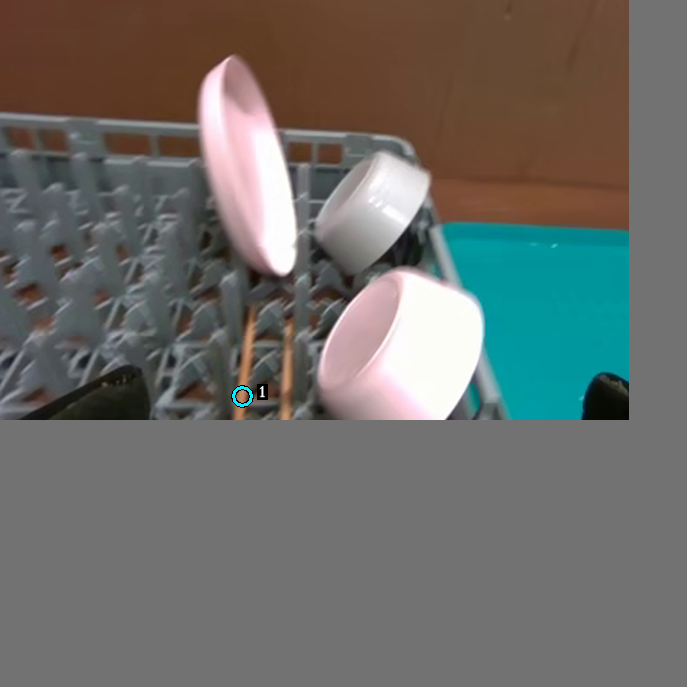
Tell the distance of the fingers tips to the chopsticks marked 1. 10.3 in
